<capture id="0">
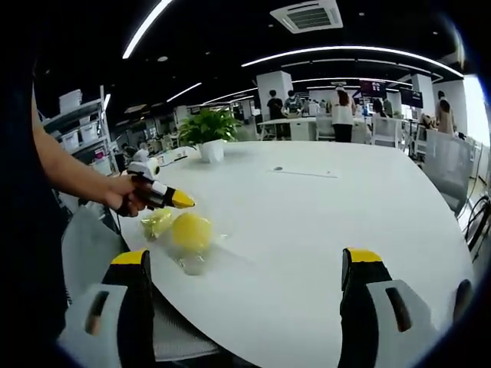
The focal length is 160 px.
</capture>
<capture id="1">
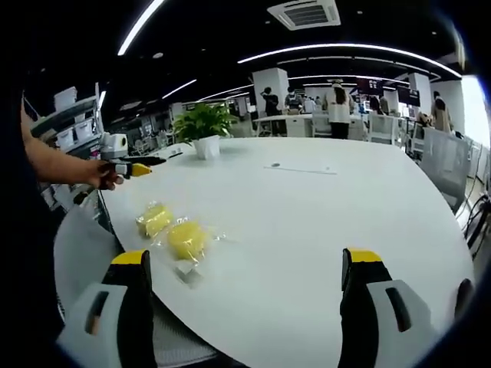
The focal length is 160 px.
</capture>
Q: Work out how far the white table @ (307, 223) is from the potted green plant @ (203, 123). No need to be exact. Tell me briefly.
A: roughly 71 centimeters
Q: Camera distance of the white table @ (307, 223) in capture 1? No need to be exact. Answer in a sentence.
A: The depth is 32 centimeters.
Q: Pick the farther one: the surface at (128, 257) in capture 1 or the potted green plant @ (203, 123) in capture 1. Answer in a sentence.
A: The more distant is the potted green plant @ (203, 123) in capture 1.
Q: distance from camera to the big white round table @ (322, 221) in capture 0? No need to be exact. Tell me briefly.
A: Around 33 centimeters.
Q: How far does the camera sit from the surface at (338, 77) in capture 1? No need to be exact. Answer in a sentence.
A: It's roughly 478 centimeters from the lens.
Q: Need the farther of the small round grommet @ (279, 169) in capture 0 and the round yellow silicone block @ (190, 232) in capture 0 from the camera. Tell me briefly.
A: The small round grommet.
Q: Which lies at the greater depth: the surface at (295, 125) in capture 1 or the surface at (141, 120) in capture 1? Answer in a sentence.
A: The surface at (141, 120) in capture 1 lies farther out.
